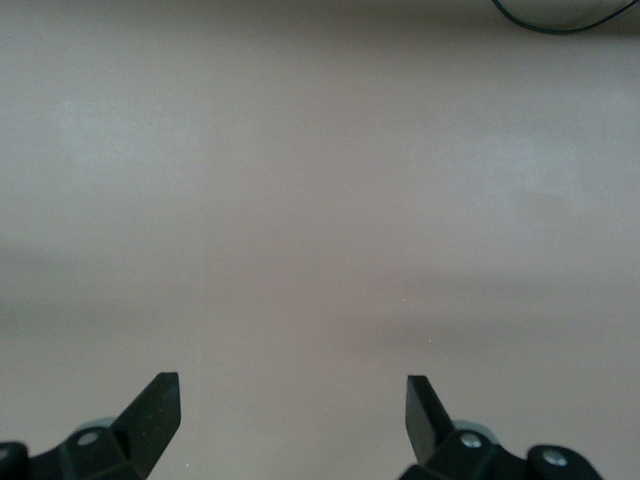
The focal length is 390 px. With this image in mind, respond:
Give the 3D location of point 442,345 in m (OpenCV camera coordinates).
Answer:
(0.187, 0.162, 0.602)

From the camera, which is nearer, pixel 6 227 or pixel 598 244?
pixel 6 227

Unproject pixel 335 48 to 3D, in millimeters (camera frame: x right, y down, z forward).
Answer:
(18, -270, 539)

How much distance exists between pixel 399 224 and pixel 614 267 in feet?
1.164

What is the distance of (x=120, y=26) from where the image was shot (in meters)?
0.517

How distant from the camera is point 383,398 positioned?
23.87 inches

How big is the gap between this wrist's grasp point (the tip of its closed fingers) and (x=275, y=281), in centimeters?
41.3

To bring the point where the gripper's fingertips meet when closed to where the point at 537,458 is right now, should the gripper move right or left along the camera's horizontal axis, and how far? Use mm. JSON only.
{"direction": "right", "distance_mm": 64}

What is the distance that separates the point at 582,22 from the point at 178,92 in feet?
1.927

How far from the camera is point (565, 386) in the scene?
624 mm

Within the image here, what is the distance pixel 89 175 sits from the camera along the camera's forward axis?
53.7 cm

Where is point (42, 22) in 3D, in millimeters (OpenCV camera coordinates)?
(-372, -291, 510)

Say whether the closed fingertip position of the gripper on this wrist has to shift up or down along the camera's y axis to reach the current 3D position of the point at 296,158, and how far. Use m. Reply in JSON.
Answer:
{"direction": "up", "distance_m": 0.178}

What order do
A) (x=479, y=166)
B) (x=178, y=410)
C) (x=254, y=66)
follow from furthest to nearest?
(x=479, y=166)
(x=254, y=66)
(x=178, y=410)

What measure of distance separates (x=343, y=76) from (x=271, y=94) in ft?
0.343

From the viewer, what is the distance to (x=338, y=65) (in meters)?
0.542

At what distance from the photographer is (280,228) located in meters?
0.564

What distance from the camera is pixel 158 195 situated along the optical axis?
0.547 metres

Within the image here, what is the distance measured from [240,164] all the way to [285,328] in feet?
0.820

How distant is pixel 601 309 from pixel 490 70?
0.414 metres

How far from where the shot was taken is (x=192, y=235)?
557 mm

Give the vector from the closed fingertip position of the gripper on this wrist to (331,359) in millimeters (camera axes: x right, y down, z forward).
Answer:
(25, 121, 429)

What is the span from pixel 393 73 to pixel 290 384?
19.10 inches

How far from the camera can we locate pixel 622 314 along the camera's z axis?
2.020 feet

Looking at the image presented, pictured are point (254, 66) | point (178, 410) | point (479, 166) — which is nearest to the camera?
point (178, 410)

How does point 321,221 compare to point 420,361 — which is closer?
point 321,221
